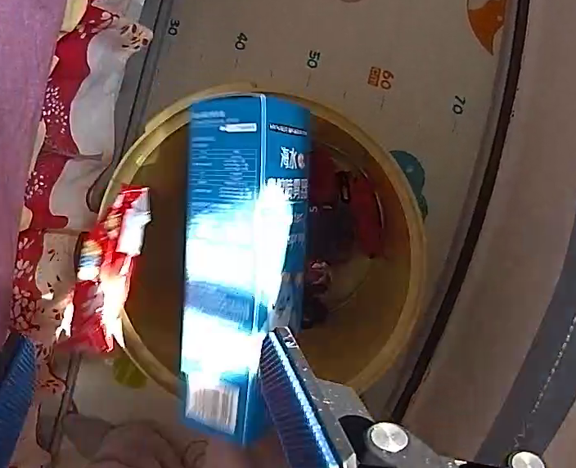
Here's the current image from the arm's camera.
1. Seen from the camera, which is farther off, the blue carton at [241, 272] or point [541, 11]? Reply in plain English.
Point [541, 11], by depth.
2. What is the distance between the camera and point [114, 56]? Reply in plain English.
The depth is 506 millimetres.
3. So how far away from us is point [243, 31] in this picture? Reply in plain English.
637 millimetres or so.
